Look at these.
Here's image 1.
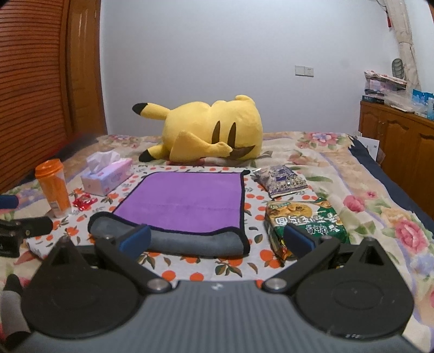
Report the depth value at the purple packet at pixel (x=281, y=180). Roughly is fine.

49 cm

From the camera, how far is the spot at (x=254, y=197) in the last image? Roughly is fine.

47 cm

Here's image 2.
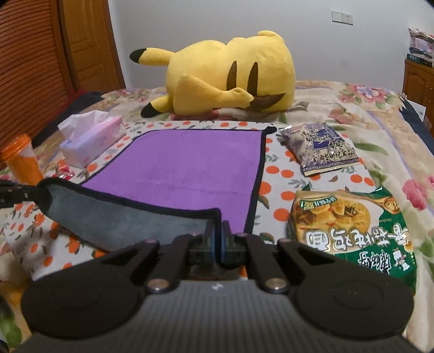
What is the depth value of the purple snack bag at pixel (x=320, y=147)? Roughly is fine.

29 cm

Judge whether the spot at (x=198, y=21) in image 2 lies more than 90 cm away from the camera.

Yep

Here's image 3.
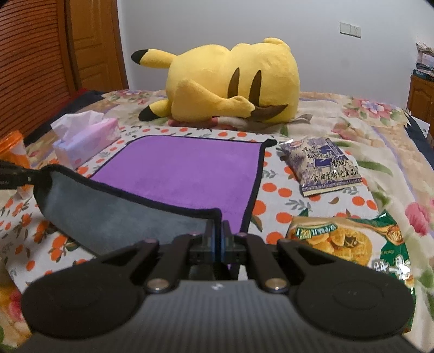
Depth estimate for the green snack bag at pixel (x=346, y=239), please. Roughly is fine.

15 cm

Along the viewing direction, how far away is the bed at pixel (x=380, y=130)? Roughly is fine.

48 cm

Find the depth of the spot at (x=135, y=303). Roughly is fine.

4 cm

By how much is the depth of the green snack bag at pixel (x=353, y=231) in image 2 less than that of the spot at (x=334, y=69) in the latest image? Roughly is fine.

98 cm

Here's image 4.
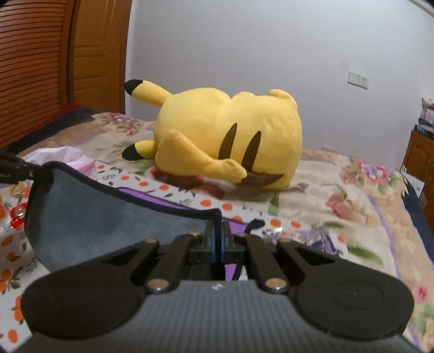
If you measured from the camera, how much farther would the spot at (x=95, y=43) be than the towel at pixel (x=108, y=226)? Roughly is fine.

95 cm

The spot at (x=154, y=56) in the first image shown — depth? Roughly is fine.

155 cm

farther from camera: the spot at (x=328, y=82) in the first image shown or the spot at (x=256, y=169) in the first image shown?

The spot at (x=328, y=82) in the first image shown

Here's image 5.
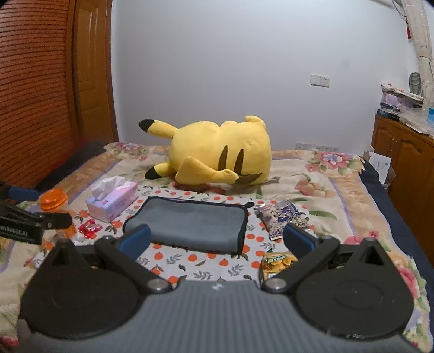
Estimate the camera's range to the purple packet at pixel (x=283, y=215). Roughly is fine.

49 cm

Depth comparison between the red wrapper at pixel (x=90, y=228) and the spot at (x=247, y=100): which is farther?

The spot at (x=247, y=100)

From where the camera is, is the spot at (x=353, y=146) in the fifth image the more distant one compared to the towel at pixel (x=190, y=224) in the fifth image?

Yep

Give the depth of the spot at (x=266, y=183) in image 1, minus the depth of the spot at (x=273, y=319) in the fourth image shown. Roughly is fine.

46 cm

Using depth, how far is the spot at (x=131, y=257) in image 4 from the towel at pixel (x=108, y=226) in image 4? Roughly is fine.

13 cm

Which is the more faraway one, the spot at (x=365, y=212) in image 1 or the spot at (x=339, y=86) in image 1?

The spot at (x=339, y=86) in image 1

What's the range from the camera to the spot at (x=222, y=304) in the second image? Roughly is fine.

5 cm

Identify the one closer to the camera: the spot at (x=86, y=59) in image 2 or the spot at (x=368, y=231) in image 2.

The spot at (x=368, y=231) in image 2

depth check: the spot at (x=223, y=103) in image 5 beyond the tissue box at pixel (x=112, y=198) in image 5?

Yep

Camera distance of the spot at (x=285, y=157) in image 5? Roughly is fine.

93 cm

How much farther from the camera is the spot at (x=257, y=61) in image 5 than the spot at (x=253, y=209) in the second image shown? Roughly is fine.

119 cm

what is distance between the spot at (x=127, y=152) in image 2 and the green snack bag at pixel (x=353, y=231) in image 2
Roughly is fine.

41 cm

